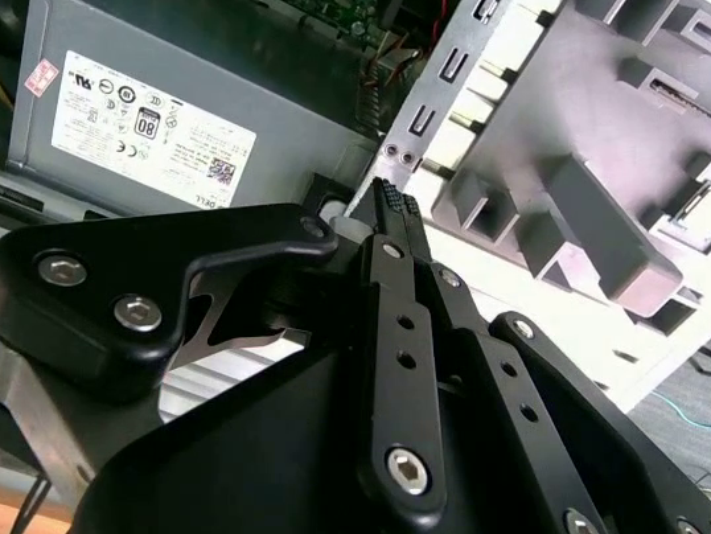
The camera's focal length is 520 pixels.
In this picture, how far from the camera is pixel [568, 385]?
About 10.4 centimetres.
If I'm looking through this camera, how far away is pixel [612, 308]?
About 44.9 centimetres.
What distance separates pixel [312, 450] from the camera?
About 7.0 centimetres.
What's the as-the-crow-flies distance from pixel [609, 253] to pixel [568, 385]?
About 20.4 centimetres.
